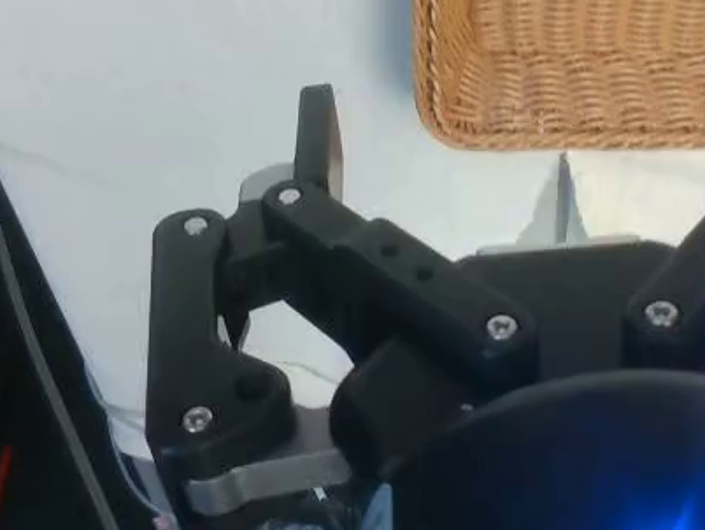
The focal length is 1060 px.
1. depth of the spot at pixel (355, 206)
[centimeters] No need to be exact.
approx. 73 cm
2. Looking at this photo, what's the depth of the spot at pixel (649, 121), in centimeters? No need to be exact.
approx. 61 cm
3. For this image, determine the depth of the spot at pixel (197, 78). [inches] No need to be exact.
approx. 26 in
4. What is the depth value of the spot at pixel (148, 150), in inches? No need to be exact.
approx. 28 in
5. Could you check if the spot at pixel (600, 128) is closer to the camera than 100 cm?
yes
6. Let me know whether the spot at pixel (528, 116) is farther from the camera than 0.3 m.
yes
